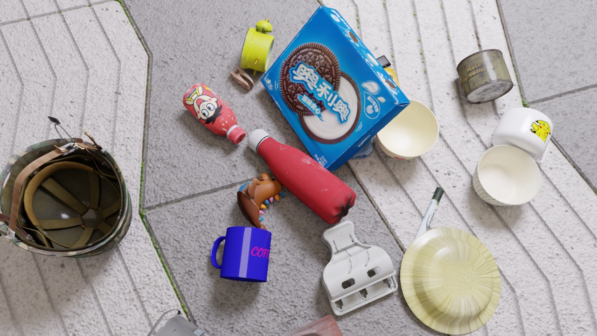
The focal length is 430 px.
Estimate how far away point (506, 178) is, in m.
0.770
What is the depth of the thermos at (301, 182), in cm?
78.7
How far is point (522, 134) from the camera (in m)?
0.782
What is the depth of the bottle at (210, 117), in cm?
83.6
